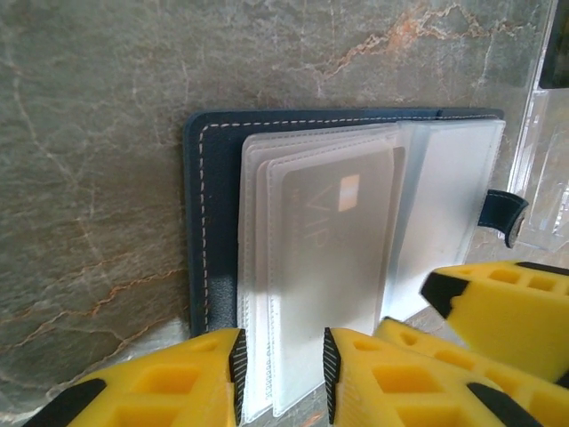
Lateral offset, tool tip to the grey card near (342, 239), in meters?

right by 0.02 m

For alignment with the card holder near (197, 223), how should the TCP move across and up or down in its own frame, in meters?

left by 0.02 m, up by 0.03 m

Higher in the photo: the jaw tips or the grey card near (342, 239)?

the grey card near (342, 239)

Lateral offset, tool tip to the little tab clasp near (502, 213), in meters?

right by 0.11 m

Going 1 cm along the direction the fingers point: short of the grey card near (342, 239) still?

yes

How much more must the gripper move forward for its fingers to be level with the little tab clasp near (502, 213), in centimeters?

9 cm

